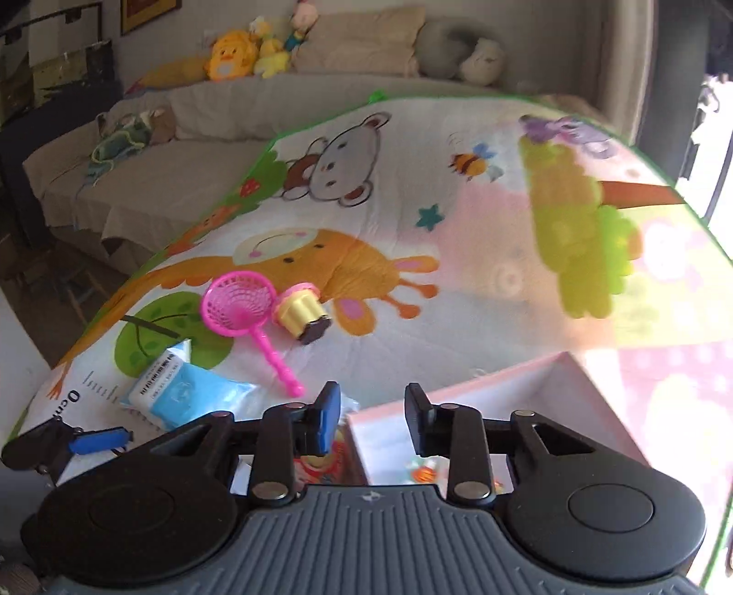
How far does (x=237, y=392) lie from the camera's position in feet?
0.823

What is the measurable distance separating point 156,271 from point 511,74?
1194 mm

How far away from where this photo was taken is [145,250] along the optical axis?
922 millimetres

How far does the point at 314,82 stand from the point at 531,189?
0.959 metres

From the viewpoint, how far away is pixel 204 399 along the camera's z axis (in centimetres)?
23.3

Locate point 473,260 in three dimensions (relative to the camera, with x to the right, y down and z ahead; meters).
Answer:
(0.135, -0.064, 0.438)

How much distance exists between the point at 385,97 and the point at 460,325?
0.540 m

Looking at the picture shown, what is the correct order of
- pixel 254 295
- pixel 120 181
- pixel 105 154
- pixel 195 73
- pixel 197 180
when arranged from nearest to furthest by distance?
pixel 254 295 < pixel 197 180 < pixel 120 181 < pixel 105 154 < pixel 195 73

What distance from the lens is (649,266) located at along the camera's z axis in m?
0.314

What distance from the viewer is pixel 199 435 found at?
77 mm

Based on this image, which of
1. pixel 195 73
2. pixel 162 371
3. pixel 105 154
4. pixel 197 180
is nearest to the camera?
pixel 162 371

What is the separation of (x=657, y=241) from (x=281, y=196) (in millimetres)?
678

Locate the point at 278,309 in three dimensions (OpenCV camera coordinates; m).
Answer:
(-0.089, 0.001, 0.322)

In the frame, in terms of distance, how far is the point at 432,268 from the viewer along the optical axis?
452 mm

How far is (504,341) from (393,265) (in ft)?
0.602

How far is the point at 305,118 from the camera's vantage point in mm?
1082

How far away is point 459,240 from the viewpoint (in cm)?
45.4

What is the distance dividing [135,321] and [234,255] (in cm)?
17.0

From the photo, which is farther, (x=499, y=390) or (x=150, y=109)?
(x=150, y=109)

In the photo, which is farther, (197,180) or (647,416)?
(197,180)

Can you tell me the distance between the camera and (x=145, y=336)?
0.333 m

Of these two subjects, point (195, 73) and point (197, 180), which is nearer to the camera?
point (197, 180)

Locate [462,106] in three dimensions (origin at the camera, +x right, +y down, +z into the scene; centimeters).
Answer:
(16.6, -37.2, 53.1)
